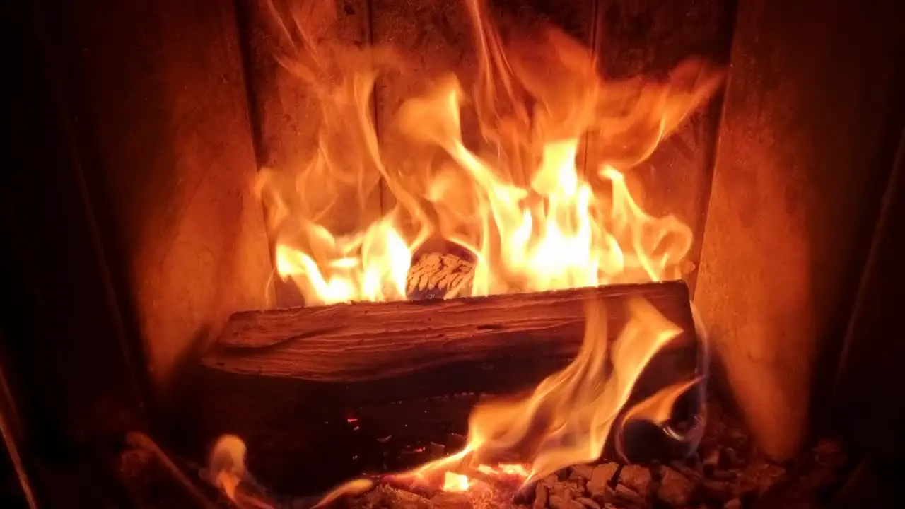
closer: the surface at [787, 341] or the surface at [678, 172] = The surface at [787, 341]
the small piece of wood seen at [427, 332]–the surface at [29, 409] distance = 193 mm
distance camera to the small piece of wood seen at [427, 332] = 535 mm
true distance the surface at [132, 104] to the surface at [787, 341] = 345 mm
